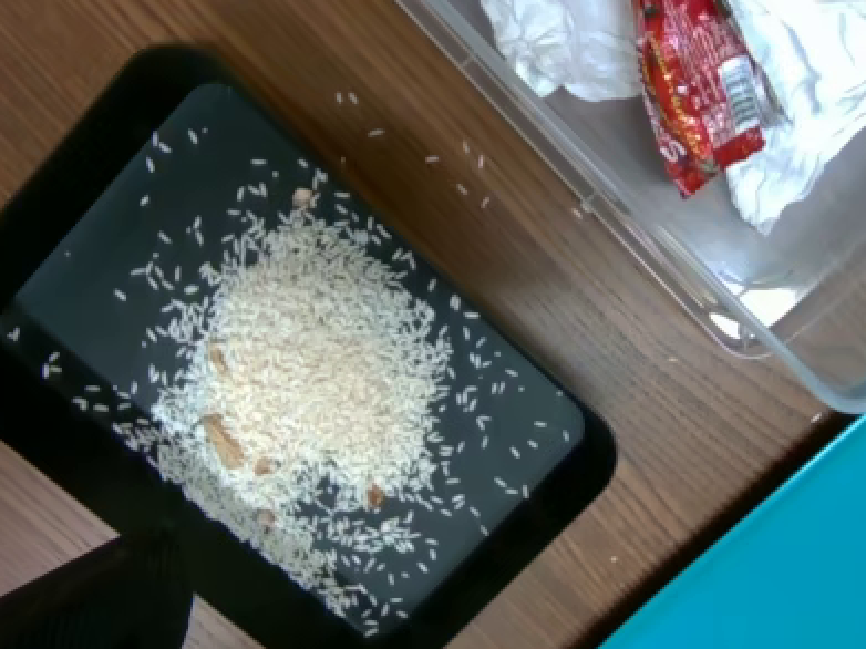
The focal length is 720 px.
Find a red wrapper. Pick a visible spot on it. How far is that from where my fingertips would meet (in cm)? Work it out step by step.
Where the fingertips would meet: pixel (531, 562), depth ≈ 9.5 cm
Red wrapper: pixel (705, 98), depth ≈ 31.8 cm
Ahead = object depth - fingertip depth = 31.8 - 9.5 = 22.3 cm
Right of the fingertips ≈ 7.5 cm
Down from the fingertips ≈ -12.6 cm
Straight-line distance = √(ahead² + right² + down²) = √(22.3² + 7.5² + (-12.6)²) = 26.7 cm
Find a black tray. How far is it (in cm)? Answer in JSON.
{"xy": [21, 306], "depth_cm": 34.0}
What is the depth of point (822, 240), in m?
0.356
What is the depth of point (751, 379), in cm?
36.9
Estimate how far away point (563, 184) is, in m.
0.348
